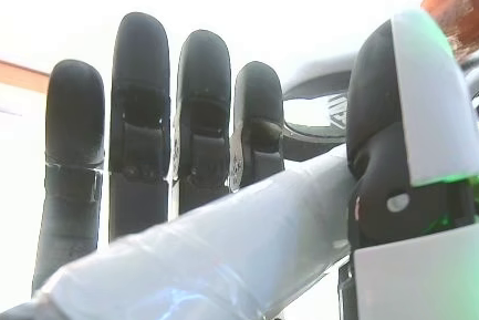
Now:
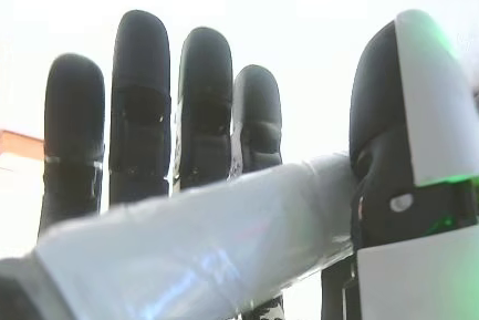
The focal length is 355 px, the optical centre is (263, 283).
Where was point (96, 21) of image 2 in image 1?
out of view
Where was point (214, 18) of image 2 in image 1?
out of view
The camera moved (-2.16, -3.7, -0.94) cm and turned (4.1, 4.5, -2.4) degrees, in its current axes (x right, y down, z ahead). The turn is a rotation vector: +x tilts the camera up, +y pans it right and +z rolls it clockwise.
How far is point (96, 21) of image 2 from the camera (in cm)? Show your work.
Match in image 1: out of view, so can't triangulate
Estimated depth ≈ 13.2 cm
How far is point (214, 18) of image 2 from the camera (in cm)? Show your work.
Match in image 1: out of view, so can't triangulate
Estimated depth ≈ 13.2 cm
